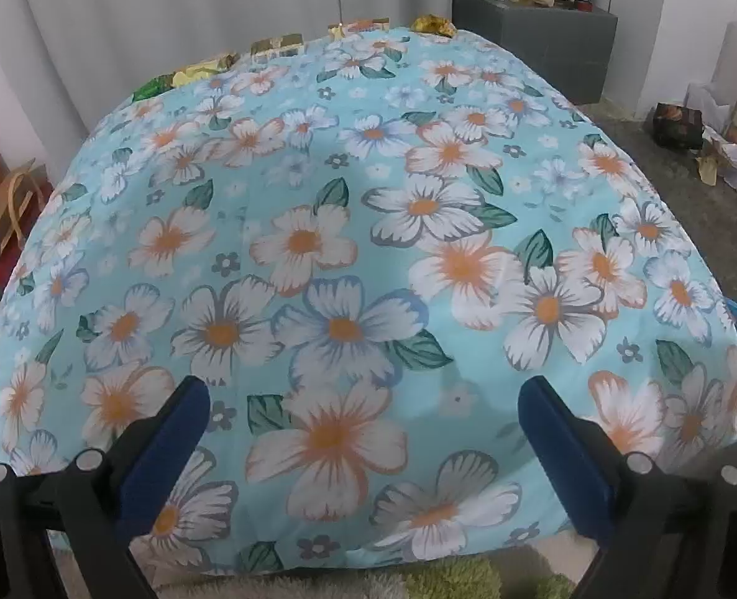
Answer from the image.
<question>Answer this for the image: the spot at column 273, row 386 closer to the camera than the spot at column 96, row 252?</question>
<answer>Yes.</answer>
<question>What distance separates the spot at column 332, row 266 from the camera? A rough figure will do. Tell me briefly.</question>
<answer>0.21 m.</answer>
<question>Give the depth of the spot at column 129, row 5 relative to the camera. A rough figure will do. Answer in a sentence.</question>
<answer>The spot at column 129, row 5 sits about 0.65 m away.</answer>
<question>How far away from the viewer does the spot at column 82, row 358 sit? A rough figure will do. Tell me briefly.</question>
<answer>Roughly 0.18 m from the viewpoint.</answer>
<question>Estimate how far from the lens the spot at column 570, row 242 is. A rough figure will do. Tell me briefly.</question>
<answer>Depth: 0.21 m.</answer>
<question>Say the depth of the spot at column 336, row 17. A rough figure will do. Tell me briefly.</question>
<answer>Approximately 0.90 m.</answer>
